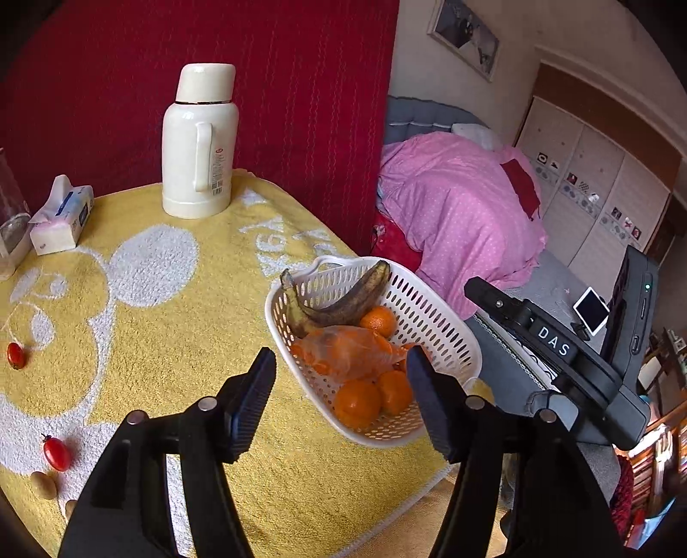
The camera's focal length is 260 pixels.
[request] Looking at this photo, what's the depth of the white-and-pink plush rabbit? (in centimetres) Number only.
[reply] White-and-pink plush rabbit not found.
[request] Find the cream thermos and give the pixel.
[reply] (200, 142)
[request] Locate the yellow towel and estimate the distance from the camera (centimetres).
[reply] (172, 344), 21.4 cm
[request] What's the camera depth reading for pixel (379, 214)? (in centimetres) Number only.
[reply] 137.1
